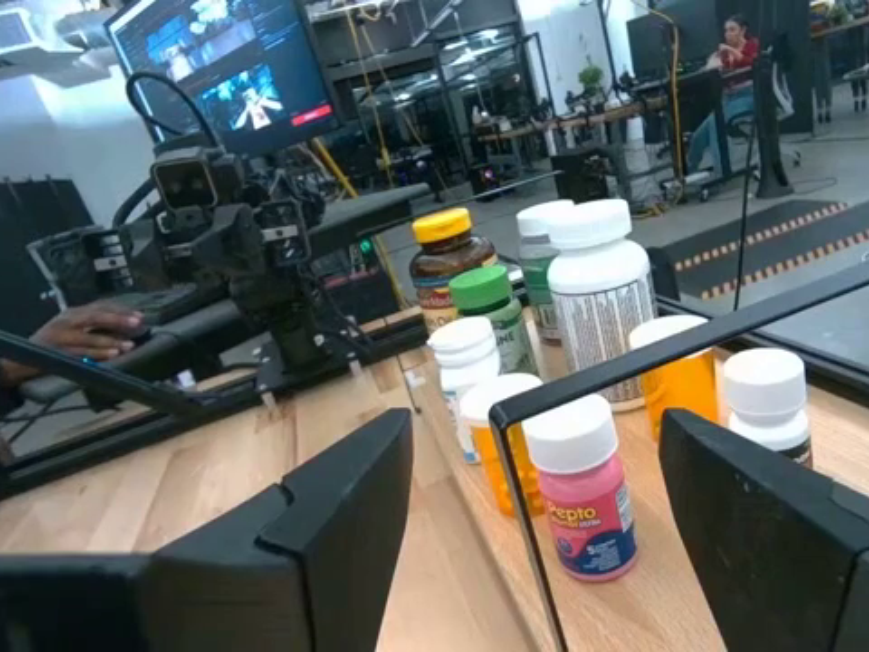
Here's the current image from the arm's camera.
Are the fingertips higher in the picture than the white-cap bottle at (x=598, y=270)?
No.
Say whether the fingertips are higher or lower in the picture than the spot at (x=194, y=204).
In the picture, the fingertips appear lower than the spot at (x=194, y=204).
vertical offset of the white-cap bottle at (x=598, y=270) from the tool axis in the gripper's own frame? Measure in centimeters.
It's 3.5 cm down in the gripper's frame.
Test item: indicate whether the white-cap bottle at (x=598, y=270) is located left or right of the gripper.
Looks like right.
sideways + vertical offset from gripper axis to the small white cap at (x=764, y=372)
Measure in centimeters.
It's 11.1 cm right and 5.3 cm down in the gripper's frame.
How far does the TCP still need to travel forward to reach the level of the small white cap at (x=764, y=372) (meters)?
Looks like 0.139 m.
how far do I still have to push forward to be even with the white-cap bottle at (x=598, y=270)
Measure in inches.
It's 9.6 in.
